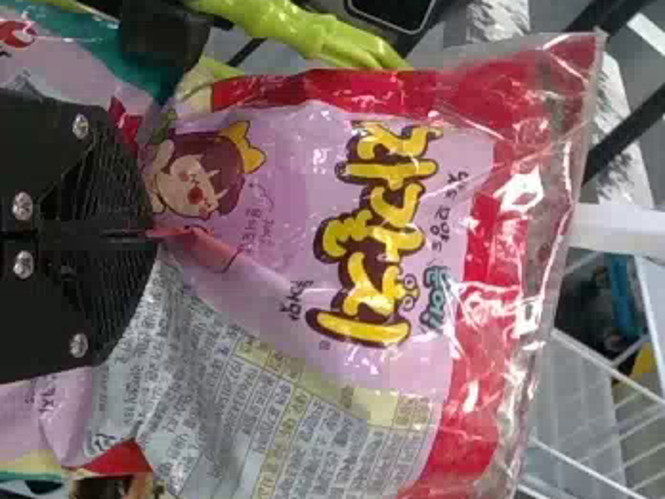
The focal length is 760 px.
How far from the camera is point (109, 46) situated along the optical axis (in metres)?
0.216

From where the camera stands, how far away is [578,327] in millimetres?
2344

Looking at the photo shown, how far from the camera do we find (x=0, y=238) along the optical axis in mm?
125

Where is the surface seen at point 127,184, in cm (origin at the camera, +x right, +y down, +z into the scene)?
(-4.2, -1.3, 15.9)

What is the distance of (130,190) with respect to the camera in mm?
160

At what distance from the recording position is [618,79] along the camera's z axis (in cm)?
411.9

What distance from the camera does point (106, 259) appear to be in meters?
0.152

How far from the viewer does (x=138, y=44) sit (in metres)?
0.211

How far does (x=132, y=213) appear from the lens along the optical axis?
0.529ft

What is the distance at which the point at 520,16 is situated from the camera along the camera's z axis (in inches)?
146.58
